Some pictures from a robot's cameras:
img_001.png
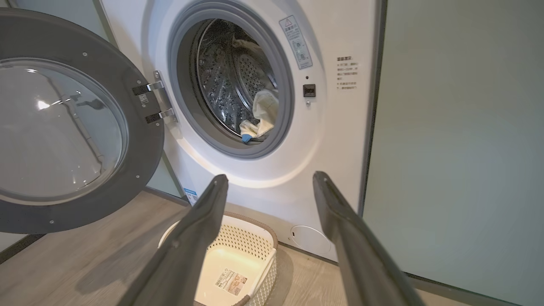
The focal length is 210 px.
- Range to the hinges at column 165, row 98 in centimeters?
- That's 51.8 centimeters.
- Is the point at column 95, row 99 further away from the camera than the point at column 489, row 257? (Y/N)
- Y.
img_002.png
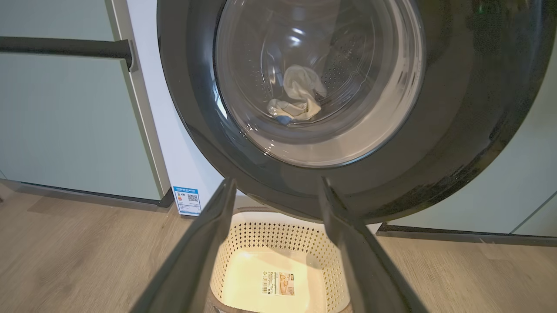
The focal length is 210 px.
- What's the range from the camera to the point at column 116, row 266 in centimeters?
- Close to 52.9 centimeters.
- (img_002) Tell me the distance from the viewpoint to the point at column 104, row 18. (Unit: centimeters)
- Its depth is about 33.3 centimeters.
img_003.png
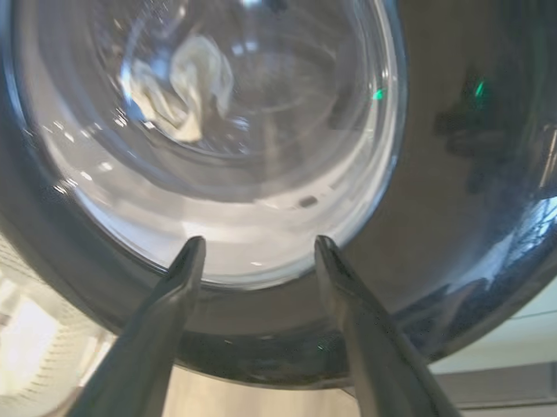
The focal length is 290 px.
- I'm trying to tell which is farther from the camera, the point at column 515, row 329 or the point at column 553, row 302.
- I think the point at column 515, row 329.
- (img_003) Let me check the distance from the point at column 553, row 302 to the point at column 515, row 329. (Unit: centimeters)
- Just about 11.7 centimeters.
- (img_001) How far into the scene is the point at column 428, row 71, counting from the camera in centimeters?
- Around 24.6 centimeters.
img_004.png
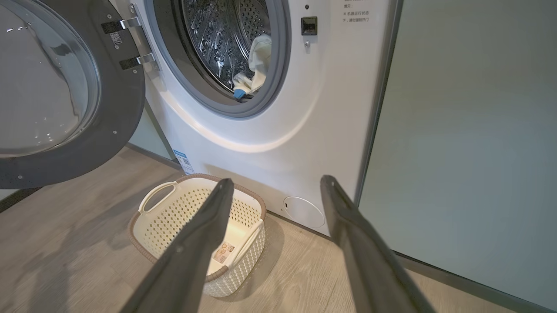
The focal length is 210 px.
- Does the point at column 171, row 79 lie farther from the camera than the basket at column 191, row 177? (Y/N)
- N.
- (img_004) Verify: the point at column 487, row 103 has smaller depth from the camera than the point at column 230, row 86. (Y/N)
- Y.
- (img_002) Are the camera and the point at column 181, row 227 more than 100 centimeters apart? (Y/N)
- N.
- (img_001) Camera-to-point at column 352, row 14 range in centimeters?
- Approximately 25.1 centimeters.
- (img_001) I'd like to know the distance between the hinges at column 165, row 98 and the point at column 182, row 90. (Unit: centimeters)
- The distance is about 5.8 centimeters.
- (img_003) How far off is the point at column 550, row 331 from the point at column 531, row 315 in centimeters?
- Straight line: 8.6 centimeters.
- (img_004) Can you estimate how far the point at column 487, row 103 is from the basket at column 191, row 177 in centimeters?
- About 58.8 centimeters.
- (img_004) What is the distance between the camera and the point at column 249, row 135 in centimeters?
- Its depth is about 46.6 centimeters.
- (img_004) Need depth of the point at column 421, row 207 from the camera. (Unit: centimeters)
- It's roughly 32.6 centimeters from the lens.
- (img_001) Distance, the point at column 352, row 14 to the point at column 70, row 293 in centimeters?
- I'd say 100.4 centimeters.
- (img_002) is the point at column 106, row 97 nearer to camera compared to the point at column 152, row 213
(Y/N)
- Y.
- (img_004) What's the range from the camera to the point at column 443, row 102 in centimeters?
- 22.9 centimeters.
